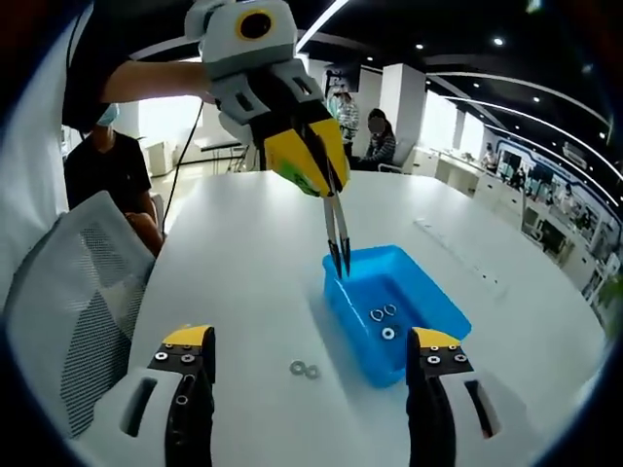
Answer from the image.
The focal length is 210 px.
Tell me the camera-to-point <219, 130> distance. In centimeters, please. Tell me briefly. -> Looking through the camera, point <219, 130> is about 343.3cm away.
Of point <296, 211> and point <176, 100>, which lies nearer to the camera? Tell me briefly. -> Checking point <296, 211> against point <176, 100>, the one with less depth is point <296, 211>.
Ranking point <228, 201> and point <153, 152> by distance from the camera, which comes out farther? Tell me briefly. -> Looking at point <228, 201> and point <153, 152>, the one further back is point <153, 152>.
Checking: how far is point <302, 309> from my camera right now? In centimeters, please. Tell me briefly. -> In this image, the depth of point <302, 309> is roughly 24.4cm.
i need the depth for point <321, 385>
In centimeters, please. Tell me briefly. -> The range from the camera to point <321, 385> is 16.2cm.
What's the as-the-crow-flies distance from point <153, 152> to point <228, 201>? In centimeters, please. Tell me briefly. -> The distance of point <153, 152> from point <228, 201> is about 389.9cm.
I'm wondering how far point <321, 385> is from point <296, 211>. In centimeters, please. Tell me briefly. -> A string stretched from point <296, 211> to point <321, 385> would measure 37.1cm.
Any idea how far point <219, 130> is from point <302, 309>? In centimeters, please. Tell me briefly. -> The Euclidean distance from point <219, 130> to point <302, 309> measures 432.1cm.
